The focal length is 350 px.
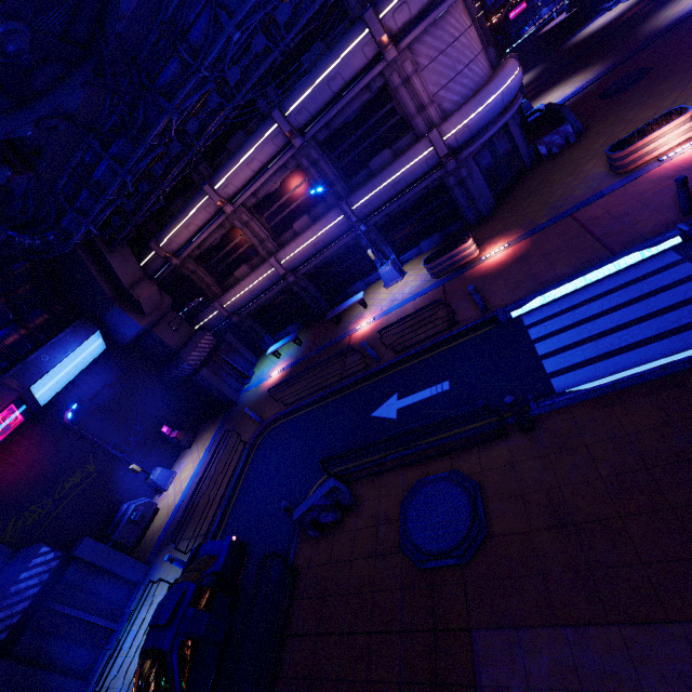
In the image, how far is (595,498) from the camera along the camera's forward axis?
19.8 feet

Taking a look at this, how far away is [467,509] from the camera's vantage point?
23.7ft

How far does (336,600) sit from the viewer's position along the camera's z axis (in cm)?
778

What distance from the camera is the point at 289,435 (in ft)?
47.7

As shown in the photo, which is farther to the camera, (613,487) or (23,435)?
(23,435)

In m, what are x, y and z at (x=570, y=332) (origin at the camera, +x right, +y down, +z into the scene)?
(5.90, -0.36, 9.09)

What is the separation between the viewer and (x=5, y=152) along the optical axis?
8984 millimetres

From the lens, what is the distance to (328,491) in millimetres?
9125

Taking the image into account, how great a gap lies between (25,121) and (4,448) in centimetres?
1374

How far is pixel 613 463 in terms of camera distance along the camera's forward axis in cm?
624

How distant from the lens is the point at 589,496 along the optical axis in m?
6.12

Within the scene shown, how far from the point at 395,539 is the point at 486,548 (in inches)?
83.2

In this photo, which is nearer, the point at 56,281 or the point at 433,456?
the point at 433,456

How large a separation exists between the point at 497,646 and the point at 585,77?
29.8m

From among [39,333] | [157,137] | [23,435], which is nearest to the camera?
[157,137]

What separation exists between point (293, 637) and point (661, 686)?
6.64 m

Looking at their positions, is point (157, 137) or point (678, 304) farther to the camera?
point (157, 137)

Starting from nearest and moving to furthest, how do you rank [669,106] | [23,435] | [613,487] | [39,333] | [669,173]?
[613,487] < [669,173] < [669,106] < [23,435] < [39,333]

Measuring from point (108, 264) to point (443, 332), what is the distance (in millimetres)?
16440

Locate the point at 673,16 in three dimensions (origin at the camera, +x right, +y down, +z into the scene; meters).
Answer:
(18.39, -18.51, 19.45)

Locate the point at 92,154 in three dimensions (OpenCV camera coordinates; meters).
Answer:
(-7.55, -5.72, 10.30)

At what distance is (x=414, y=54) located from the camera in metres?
13.6

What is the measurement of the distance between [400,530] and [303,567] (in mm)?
3024
